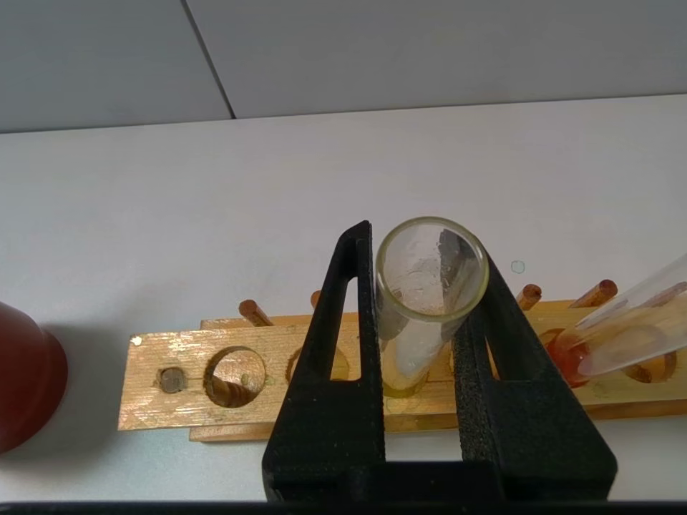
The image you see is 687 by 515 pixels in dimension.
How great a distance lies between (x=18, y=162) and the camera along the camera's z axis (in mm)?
346

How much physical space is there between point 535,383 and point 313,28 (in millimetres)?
257

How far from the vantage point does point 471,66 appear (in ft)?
0.978

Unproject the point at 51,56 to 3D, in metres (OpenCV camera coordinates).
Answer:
(-0.181, -0.125, 0.294)

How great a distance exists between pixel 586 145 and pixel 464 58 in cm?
10.5

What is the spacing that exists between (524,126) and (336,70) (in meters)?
0.138

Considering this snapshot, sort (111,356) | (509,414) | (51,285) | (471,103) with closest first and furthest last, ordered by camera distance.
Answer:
(509,414)
(111,356)
(51,285)
(471,103)

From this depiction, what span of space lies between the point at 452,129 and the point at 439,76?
0.123 feet

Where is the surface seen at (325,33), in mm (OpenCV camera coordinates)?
(-10, -135, 276)

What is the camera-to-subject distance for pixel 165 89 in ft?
1.045

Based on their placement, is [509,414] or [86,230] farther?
[86,230]

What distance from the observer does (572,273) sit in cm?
26.9

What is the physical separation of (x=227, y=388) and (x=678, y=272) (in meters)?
0.154

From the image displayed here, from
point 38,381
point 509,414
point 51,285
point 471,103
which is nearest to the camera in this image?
point 509,414

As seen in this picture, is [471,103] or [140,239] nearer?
[140,239]

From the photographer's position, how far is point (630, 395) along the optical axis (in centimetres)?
15.5

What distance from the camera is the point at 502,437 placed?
6.9cm

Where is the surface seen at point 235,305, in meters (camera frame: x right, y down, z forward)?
(-0.064, 0.029, 0.280)

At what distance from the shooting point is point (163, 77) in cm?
30.9

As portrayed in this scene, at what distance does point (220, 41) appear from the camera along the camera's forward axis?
282 mm

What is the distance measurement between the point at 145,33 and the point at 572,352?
284 millimetres

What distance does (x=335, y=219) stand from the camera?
30.1cm

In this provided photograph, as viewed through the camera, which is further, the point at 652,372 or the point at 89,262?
the point at 89,262
